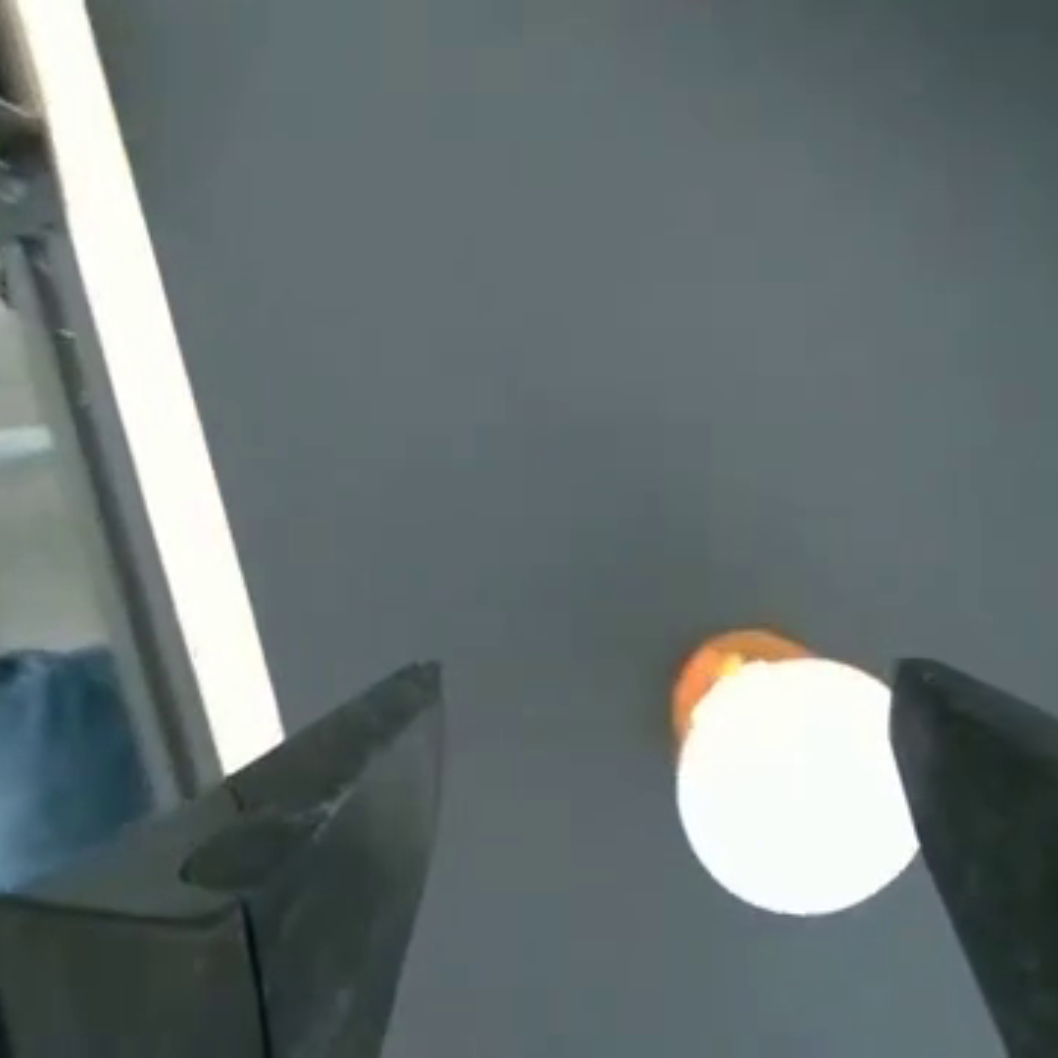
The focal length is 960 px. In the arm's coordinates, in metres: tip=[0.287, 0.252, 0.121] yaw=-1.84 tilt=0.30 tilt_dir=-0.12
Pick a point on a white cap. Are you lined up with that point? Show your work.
White cap: pixel (789, 783)
Going straight down, the gripper lands at: (640, 576)
Offset right in the picture: about 0.024 m
Offset up in the picture: about -0.029 m
Picture right, in the arm's axes = (cos(yaw), sin(yaw)) = (cos(-1.84), sin(-1.84)) = (-0.266, -0.964)
Picture up, in the arm's axes = (-sin(yaw), cos(yaw)) = (0.964, -0.266)
Move = offset right * picture right + offset up * picture up = 0.024 * (-0.266, -0.964) + (-0.029) * (0.964, -0.266) = (-0.034, -0.015) m
Goal = tip + move = (0.287, 0.252) + (-0.034, -0.015) = (0.253, 0.237) m
Length of the move = sqrt((-0.034)^2 + (-0.015)^2) = 0.037 m
Lined up (within 0.02 m)? 0.037 >= 0.02, so no
